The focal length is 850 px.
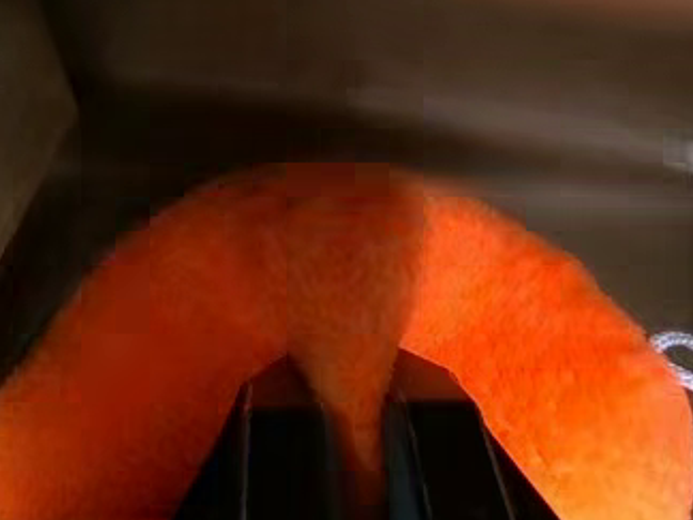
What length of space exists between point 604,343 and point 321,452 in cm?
4.4

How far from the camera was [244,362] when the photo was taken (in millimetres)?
92

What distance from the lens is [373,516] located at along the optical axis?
7.8 cm

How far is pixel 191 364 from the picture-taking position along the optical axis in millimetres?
94

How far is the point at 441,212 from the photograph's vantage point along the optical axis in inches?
4.16

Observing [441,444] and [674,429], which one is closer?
[441,444]

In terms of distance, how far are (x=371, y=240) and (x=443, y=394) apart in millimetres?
23

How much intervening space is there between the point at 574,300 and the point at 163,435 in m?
0.052

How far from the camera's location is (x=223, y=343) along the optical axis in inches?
3.69

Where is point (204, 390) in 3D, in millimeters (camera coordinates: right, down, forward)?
(-16, 14, 93)

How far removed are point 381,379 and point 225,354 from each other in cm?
1.8

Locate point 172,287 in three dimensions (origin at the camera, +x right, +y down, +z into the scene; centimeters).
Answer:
(-2.1, 0.3, 9.8)

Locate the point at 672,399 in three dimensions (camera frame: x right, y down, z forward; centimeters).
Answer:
(3.9, 1.7, 10.4)

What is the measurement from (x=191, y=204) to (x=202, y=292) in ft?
0.044

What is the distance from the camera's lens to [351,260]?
0.318 feet

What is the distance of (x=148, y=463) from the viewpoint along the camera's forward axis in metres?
0.093

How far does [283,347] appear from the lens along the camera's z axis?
92mm

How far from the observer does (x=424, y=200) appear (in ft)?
0.348
